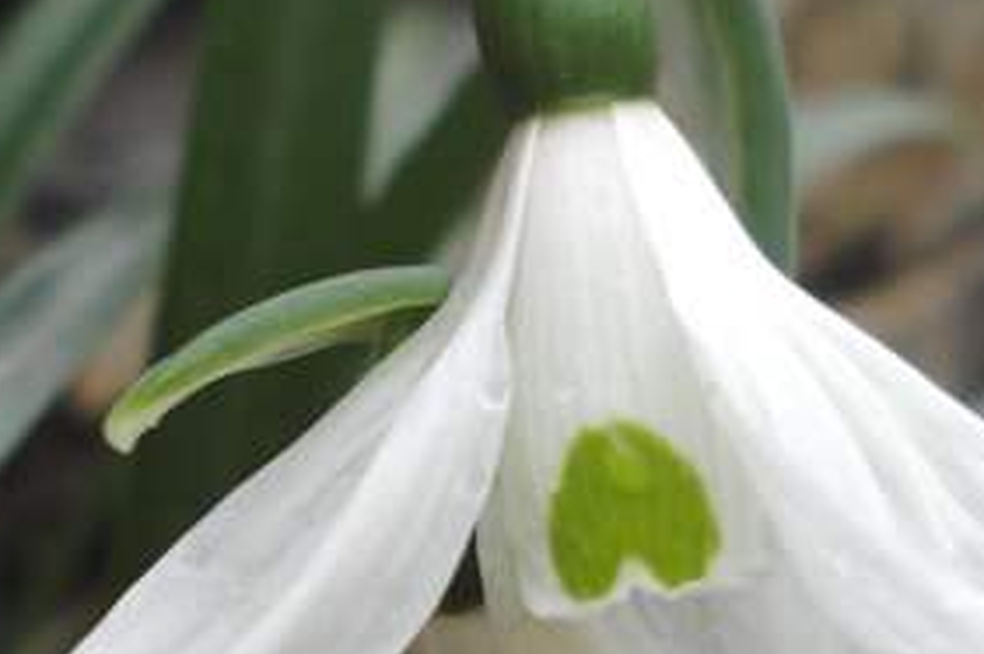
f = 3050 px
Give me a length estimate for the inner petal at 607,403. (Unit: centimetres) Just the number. 1.3
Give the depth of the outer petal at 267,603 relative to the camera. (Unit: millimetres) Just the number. 77
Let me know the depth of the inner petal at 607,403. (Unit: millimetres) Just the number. 81
